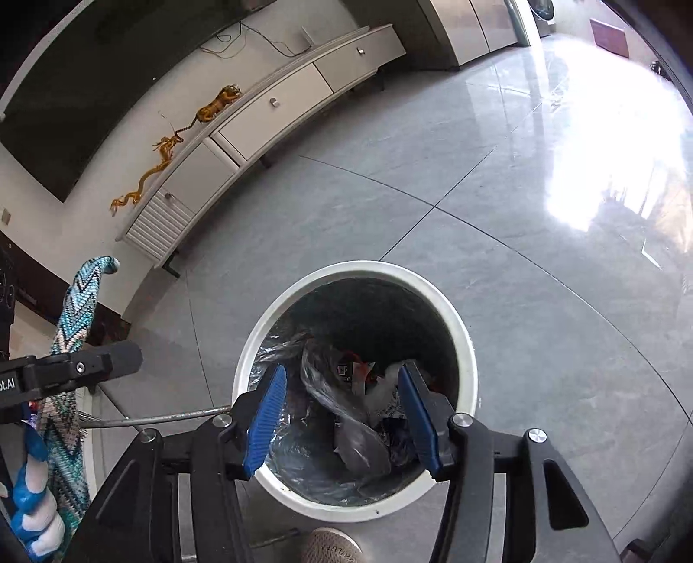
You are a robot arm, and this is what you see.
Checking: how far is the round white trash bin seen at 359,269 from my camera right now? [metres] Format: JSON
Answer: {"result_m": 0.282}
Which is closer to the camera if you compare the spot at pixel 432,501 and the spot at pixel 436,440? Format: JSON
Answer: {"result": "spot at pixel 436,440"}
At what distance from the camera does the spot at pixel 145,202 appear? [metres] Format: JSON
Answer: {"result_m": 0.892}
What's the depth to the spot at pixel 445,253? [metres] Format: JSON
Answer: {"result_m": 0.550}
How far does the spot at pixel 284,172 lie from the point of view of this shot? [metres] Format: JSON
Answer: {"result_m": 1.099}
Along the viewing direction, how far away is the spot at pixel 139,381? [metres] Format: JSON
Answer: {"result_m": 0.988}
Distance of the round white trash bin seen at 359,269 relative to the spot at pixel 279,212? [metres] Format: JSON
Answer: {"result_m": 0.770}
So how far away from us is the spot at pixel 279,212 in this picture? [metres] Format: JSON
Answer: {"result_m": 0.944}
